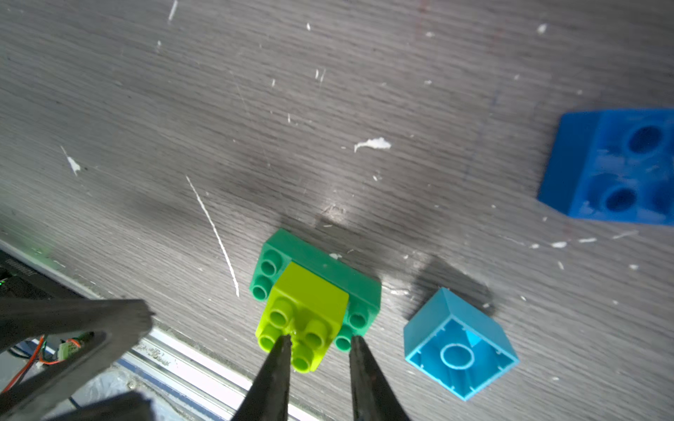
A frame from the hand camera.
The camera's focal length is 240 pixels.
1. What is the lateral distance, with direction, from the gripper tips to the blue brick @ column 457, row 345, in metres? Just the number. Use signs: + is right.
+0.059
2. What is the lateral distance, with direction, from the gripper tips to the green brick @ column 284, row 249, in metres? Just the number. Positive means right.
-0.021
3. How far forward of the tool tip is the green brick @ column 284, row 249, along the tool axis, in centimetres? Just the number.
3.5
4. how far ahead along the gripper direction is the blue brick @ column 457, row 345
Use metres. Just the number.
0.008
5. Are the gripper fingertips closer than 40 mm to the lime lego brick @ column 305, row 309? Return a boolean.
true
